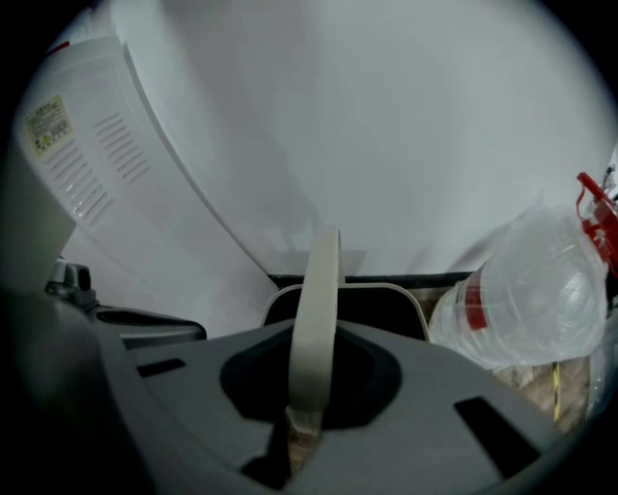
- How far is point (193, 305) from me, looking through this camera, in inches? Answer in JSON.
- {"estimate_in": 9}
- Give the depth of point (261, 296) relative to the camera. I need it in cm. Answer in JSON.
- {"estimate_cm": 47}
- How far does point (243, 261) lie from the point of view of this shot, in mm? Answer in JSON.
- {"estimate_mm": 394}
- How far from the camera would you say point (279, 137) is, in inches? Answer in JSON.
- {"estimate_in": 7}
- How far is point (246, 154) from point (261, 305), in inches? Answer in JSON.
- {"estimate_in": 18}
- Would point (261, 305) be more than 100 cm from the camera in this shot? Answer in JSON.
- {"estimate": false}
